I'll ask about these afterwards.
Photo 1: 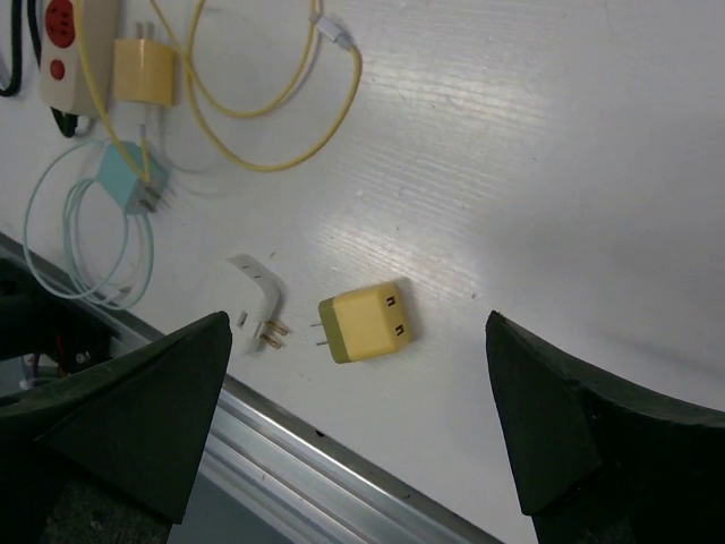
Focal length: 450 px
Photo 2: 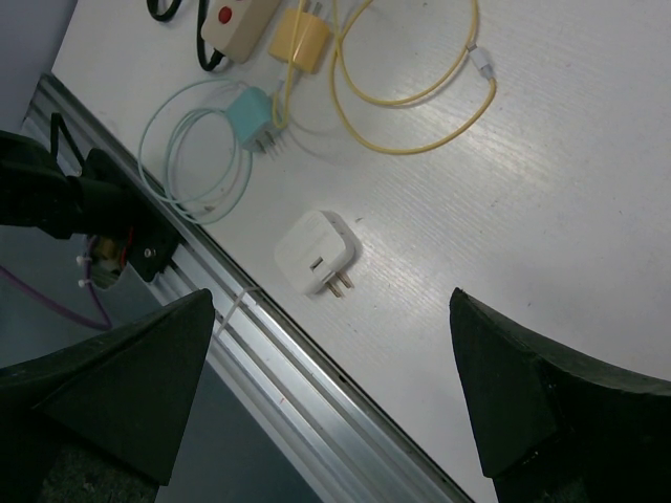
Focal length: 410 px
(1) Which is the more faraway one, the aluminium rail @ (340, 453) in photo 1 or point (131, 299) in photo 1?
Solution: Point (131, 299) in photo 1.
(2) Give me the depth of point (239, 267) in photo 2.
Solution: 0.414 meters.
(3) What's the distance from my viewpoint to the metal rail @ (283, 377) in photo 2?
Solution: 0.376 meters.
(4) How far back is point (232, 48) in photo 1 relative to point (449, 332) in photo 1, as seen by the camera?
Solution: 0.045 meters.
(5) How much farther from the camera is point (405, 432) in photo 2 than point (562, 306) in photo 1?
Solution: 0.094 meters.
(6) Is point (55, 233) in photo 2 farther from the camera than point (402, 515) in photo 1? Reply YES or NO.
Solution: YES.
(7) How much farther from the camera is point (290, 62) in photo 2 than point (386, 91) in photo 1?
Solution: 0.101 meters.
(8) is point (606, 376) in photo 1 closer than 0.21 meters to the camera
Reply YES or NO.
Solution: YES.
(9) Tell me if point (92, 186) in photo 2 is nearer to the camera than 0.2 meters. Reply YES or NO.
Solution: NO.
